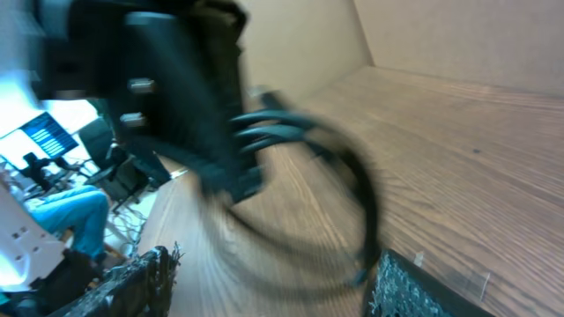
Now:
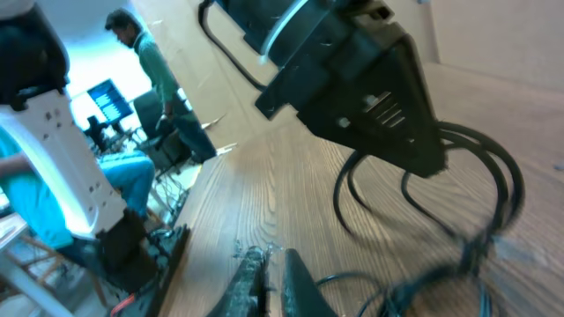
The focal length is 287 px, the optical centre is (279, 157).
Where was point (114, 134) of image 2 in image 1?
[58, 170]
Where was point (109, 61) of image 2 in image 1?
hidden
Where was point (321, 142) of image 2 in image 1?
[273, 152]
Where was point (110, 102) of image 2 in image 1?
[50, 137]
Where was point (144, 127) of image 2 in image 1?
[94, 158]
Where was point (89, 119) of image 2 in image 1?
[26, 157]
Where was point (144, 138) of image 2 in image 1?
[95, 170]
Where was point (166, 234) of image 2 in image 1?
[123, 270]
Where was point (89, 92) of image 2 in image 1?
[23, 128]
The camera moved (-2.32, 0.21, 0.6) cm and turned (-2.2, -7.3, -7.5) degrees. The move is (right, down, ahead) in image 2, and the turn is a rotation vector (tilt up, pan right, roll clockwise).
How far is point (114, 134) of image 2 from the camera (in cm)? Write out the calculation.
Match in image 1: (58, 170)
Lens distortion: small
With the camera's turn undone = (58, 170) rotated by (2.2, 7.3, 7.5) degrees = (112, 134)
Disparity in x = 112 - 114 = -2 px, too small to triangulate
Depth ≈ 231.9 cm
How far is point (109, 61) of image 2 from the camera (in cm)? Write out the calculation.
Match in image 1: hidden, so can't triangulate
Depth ≈ 335.2 cm
